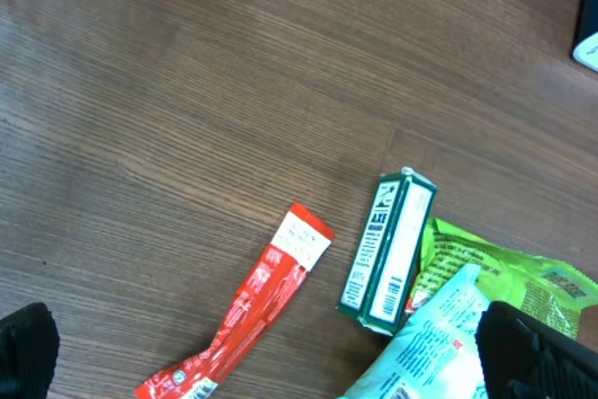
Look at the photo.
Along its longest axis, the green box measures 9.7 cm.
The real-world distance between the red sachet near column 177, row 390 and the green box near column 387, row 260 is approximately 14.1 cm.
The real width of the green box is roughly 3.6 cm.
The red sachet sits 23.6 cm from the camera.
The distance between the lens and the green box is 25.2 cm.
